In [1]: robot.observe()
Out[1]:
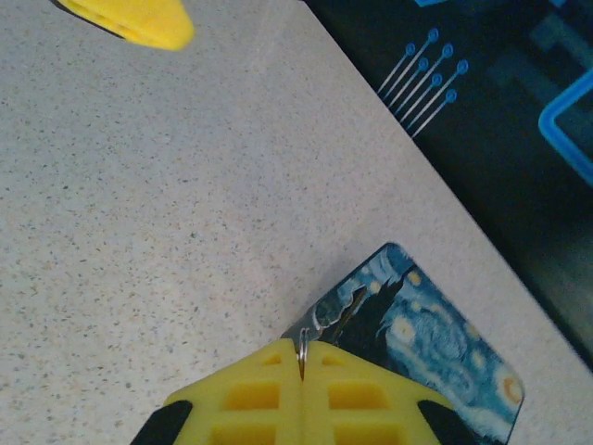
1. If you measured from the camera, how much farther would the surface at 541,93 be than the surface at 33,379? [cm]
24.4 centimetres.
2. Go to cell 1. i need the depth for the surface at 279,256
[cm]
37.1 centimetres.
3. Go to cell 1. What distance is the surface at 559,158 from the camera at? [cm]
48.0 centimetres.
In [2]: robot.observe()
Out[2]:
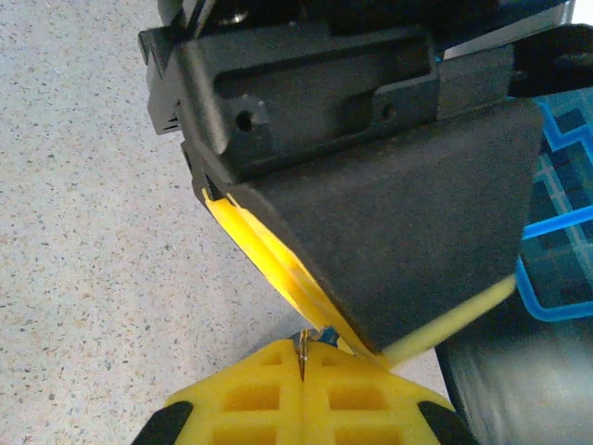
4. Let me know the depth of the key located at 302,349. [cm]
8.4 centimetres.
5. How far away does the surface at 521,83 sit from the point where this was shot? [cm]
12.5 centimetres.
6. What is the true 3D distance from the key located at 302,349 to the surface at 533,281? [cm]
54.1 centimetres.
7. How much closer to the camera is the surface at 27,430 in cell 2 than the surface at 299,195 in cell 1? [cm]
20.9 centimetres.
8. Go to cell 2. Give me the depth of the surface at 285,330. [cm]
38.5 centimetres.
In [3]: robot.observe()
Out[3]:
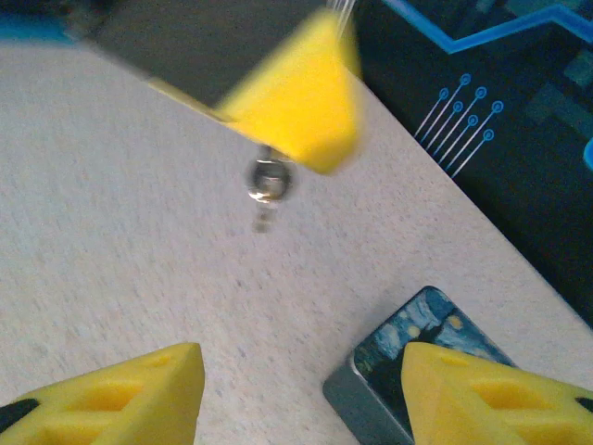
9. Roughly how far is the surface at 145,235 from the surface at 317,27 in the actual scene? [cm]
33.9 centimetres.
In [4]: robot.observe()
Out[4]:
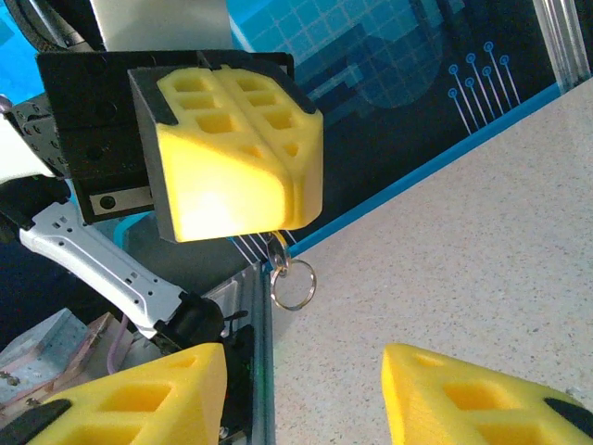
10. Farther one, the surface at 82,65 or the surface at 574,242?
The surface at 574,242.
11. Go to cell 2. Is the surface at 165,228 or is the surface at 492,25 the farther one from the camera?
The surface at 165,228.
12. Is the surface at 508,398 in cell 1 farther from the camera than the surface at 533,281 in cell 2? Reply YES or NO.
NO.
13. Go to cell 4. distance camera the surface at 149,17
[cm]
13.6 centimetres.
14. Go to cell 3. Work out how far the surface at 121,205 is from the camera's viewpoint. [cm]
38.7 centimetres.
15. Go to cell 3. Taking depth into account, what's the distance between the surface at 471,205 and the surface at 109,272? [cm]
52.6 centimetres.
